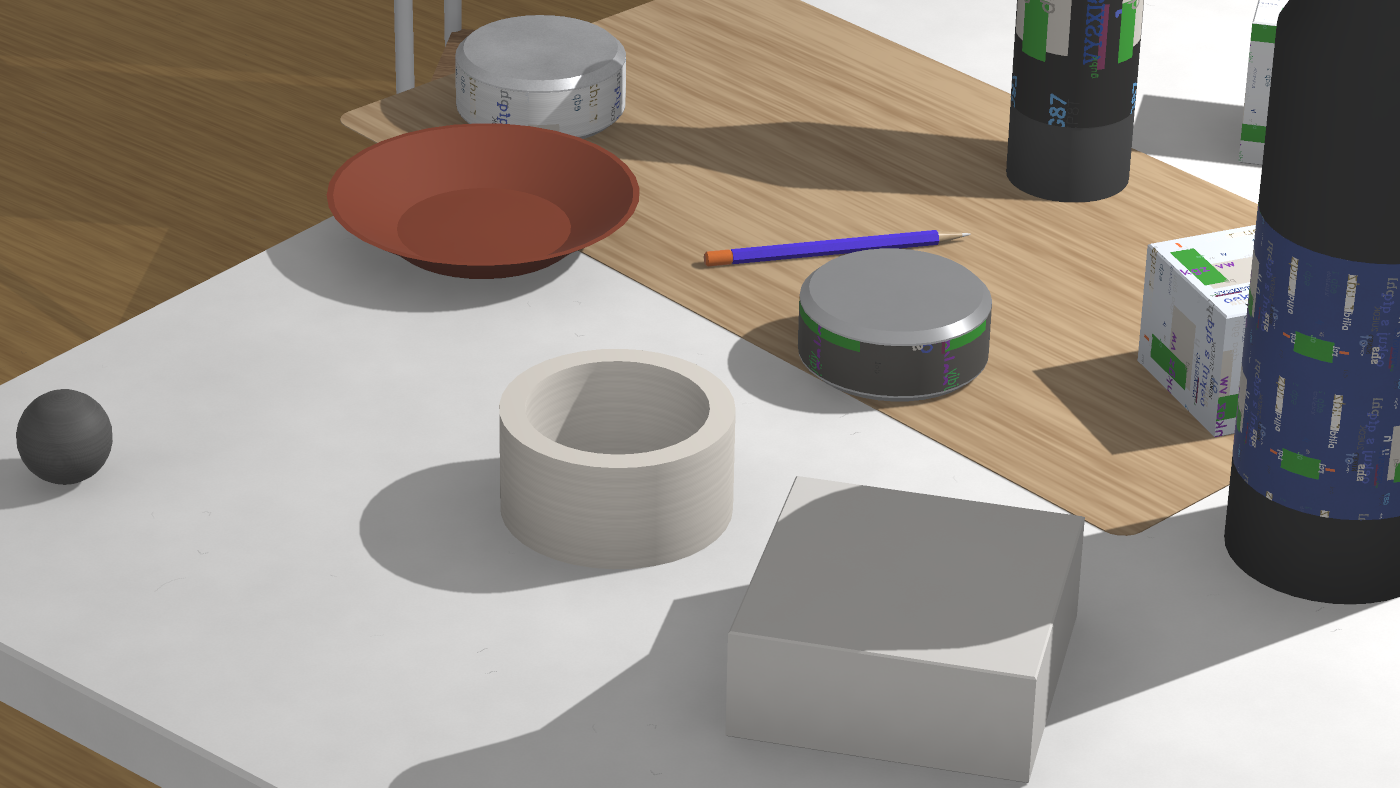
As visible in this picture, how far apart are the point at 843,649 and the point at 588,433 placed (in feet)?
0.772

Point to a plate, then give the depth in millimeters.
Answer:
(483, 198), 1799 millimeters

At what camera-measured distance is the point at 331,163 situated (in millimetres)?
3882

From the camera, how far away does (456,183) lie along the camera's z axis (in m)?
1.808

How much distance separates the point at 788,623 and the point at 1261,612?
21.6 centimetres

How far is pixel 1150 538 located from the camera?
1554 mm

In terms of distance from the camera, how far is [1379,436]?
58.04 inches

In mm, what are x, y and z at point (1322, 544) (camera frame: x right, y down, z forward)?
(248, 60, 1501)

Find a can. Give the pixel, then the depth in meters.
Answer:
(894,324), 1.634 meters

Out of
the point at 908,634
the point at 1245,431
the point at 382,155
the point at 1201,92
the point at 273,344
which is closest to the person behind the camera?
the point at 908,634

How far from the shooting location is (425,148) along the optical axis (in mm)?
1813

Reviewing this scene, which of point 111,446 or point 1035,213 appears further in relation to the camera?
point 1035,213

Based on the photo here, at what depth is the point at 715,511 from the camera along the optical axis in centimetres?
153.9

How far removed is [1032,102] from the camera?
70.78 inches

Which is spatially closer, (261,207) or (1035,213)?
(1035,213)

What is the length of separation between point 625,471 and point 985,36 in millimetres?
555

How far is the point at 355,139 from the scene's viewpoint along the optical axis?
154.79 inches

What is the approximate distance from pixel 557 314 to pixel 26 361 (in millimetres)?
1891

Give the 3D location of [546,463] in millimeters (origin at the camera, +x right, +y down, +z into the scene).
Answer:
(-62, 28, 1512)
